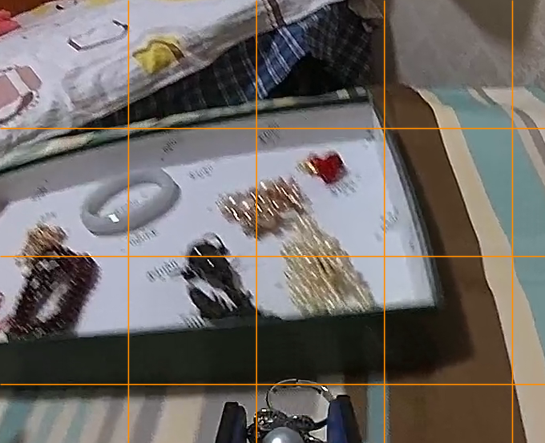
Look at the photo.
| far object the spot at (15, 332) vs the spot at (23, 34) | The spot at (23, 34). |
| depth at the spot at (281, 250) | 259 millimeters. |
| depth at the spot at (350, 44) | 991 millimeters. |
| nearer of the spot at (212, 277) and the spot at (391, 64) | The spot at (212, 277). |
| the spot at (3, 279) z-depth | 295 millimeters. |
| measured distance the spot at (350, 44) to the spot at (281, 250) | 847 millimeters. |
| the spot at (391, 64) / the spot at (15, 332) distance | 968 millimeters. |
